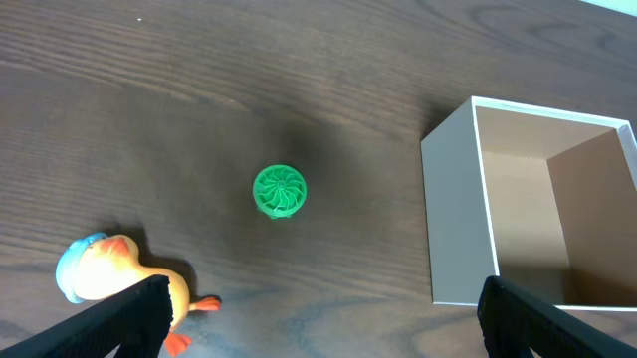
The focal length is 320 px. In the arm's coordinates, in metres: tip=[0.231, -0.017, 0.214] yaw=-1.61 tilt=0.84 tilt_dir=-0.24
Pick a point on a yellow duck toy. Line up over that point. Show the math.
Yellow duck toy: pixel (114, 273)
Going straight down, the gripper lands at: (267, 298)
Offset right in the image ≈ -0.122 m
Offset up in the image ≈ 0.015 m
Image right, in the arm's axes = (cos(yaw), sin(yaw)) = (cos(-1.61), sin(-1.61)) = (-0.039, -0.999)
Image up, in the arm's axes = (-sin(yaw), cos(yaw)) = (0.999, -0.039)
Move = offset right * image right + offset up * image up = -0.122 * (-0.039, -0.999) + 0.015 * (0.999, -0.039) = (0.020, 0.121) m
New position = tip + move = (0.231, -0.017) + (0.020, 0.121) = (0.251, 0.104) m
Length of the move = sqrt(0.020^2 + 0.121^2) = 0.123 m
Lined up before the move (within 0.02 m)? 0.123 >= 0.02, so no
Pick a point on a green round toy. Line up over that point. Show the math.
Green round toy: pixel (280, 192)
Going straight down, the gripper lands at: (267, 298)
Offset right in the image ≈ 0.003 m
Offset up in the image ≈ 0.094 m
Image right, in the arm's axes = (cos(yaw), sin(yaw)) = (cos(-1.61), sin(-1.61)) = (-0.039, -0.999)
Image up, in the arm's axes = (-sin(yaw), cos(yaw)) = (0.999, -0.039)
Move = offset right * image right + offset up * image up = 0.003 * (-0.039, -0.999) + 0.094 * (0.999, -0.039) = (0.094, -0.007) m
New position = tip + move = (0.231, -0.017) + (0.094, -0.007) = (0.325, -0.024) m
Length of the move = sqrt(0.094^2 + (-0.007)^2) = 0.094 m
Lined up before the move (within 0.02 m)? 0.094 >= 0.02, so no
